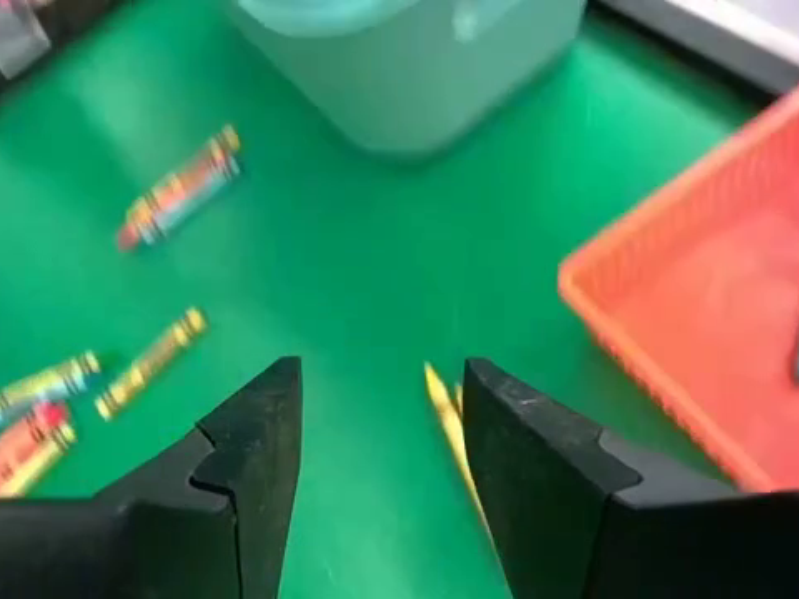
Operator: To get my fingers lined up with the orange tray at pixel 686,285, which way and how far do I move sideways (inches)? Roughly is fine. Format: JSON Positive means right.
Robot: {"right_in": 6}
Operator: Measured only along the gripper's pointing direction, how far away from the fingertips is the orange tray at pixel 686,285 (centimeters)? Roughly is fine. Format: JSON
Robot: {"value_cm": 13}
